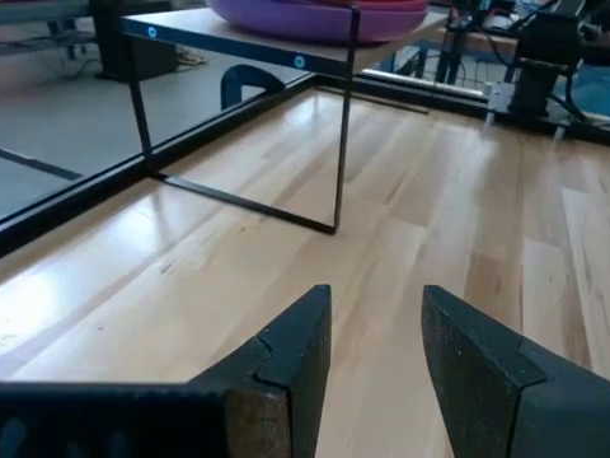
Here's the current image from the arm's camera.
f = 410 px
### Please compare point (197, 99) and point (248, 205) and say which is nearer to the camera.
Point (248, 205)

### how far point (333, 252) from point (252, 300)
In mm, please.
84mm

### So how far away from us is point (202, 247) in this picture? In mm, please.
340mm

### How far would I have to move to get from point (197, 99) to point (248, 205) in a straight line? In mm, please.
3240mm

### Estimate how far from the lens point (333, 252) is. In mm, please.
341mm

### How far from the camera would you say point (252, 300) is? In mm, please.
290mm

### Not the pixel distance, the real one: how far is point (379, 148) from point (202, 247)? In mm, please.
289mm

